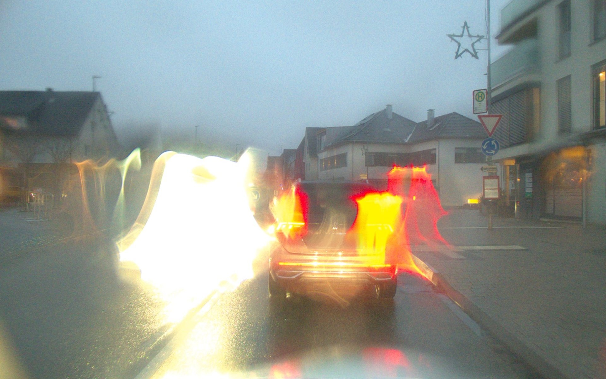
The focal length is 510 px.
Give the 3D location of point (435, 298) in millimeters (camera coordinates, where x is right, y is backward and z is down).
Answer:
(1820, -7296, 1525)

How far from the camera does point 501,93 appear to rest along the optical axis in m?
26.4

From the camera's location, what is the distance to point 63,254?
34.3ft

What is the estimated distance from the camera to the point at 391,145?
211ft

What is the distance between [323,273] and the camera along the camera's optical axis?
6.38 metres

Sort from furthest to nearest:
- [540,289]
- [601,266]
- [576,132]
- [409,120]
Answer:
[409,120]
[576,132]
[601,266]
[540,289]

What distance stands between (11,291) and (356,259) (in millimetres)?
4748

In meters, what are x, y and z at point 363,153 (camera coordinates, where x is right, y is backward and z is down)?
(6.91, -63.60, -3.90)

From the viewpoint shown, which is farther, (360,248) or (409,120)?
(409,120)

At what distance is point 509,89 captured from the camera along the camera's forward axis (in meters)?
25.3

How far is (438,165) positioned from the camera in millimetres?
57264

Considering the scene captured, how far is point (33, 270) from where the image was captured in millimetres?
8547

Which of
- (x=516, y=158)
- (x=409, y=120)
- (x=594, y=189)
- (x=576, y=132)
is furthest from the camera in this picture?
(x=409, y=120)

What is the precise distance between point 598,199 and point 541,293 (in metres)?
14.1

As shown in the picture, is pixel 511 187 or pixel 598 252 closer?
pixel 598 252

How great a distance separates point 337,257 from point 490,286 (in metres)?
2.77

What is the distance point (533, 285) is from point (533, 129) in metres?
17.5

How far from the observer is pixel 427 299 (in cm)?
699

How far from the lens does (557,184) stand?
2237cm

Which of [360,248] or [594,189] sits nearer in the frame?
[360,248]

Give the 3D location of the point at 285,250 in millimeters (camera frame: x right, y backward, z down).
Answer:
(-283, -6485, 780)

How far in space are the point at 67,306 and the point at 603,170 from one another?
18759mm

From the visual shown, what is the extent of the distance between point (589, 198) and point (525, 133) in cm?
697
